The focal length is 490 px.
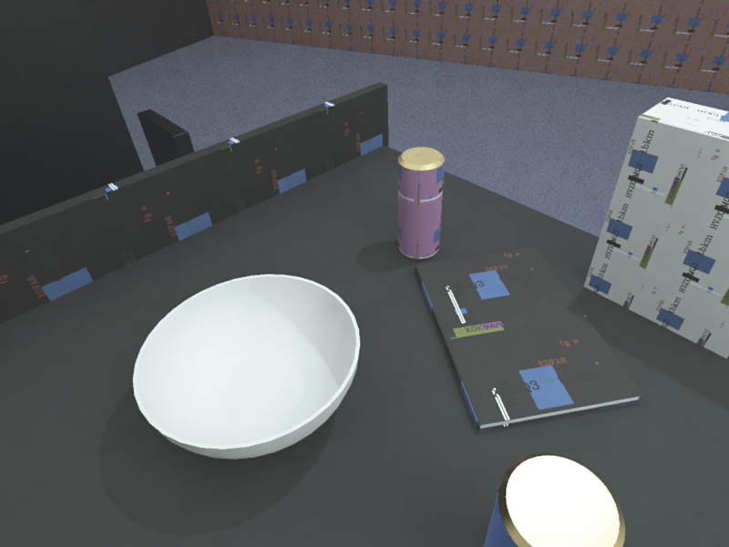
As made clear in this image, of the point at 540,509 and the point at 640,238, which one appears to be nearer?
the point at 540,509

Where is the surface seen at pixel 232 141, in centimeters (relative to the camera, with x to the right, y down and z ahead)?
(-18.4, -18.4, 68.2)

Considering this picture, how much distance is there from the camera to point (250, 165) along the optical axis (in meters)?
0.710

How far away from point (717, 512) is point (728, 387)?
0.443ft

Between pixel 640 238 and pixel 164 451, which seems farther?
pixel 640 238

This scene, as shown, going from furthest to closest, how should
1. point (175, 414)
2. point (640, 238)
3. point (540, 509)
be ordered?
point (640, 238), point (175, 414), point (540, 509)

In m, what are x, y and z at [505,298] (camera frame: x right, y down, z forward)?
(0.159, 0.028, 0.550)

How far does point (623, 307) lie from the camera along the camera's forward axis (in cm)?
54.4

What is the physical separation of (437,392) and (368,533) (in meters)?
0.145

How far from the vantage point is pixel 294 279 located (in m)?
0.504

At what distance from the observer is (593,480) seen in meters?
0.275

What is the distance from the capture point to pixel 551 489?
27.3cm

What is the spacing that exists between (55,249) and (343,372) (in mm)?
389

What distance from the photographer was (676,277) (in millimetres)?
482

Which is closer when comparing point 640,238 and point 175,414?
point 175,414

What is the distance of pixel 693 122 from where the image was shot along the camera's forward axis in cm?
42.3

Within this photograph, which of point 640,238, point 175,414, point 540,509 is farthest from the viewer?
point 640,238

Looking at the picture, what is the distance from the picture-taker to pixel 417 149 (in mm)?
571

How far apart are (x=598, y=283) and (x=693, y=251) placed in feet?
0.364

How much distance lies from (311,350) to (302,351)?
0.011m

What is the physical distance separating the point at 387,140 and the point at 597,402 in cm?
59.4

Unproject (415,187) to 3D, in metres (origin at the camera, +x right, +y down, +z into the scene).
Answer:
(0.059, -0.098, 0.555)

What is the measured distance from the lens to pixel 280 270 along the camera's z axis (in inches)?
24.63
